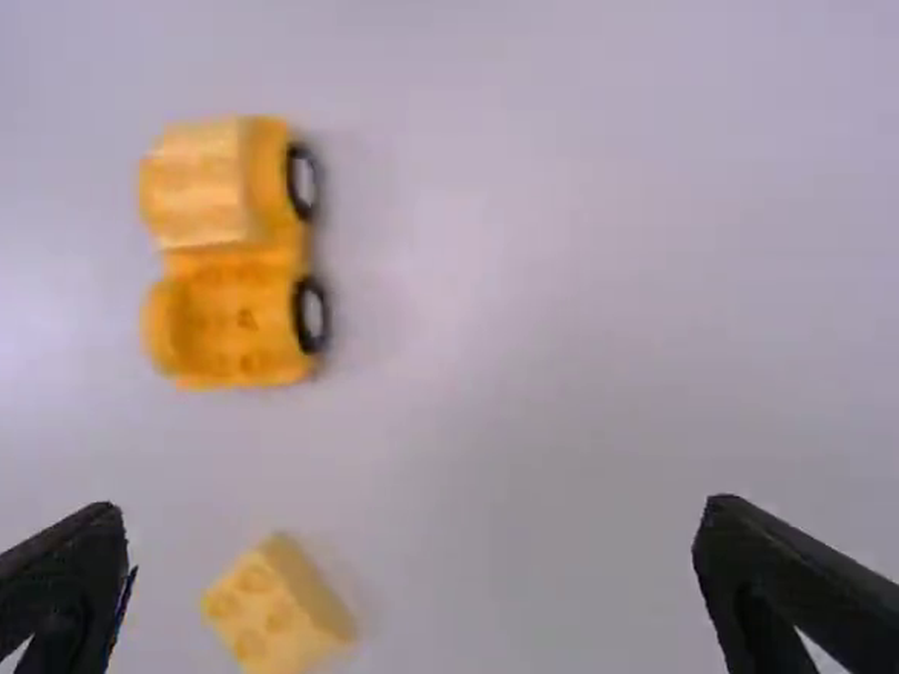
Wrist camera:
How far ahead of the fingertips, in the direction they point, is the yellow car @ (230, 187)?
(A) 12.2 centimeters (B) 7.1 centimeters
=> (A) 12.2 centimeters
How far laterally do the gripper fingers have to travel to be aligned with the paler yellow block @ (271, 608)?
(A) 4.9 centimeters right (B) 4.9 centimeters left
=> (B) 4.9 centimeters left
How much up-down offset separates the yellow car @ (230, 187) from the TCP's approach line in the tool frame?
(A) 2.5 centimeters down (B) 2.5 centimeters up
=> (B) 2.5 centimeters up
Forward gap along the gripper's pointing direction between gripper tips and the paler yellow block @ (271, 608)?
(A) 1.0 centimeters (B) 3.7 centimeters (C) 7.0 centimeters (D) 2.0 centimeters
=> (C) 7.0 centimeters
left/right distance from the fingertips to the yellow car @ (230, 187)
(A) 6.0 centimeters left (B) 6.0 centimeters right
=> (A) 6.0 centimeters left
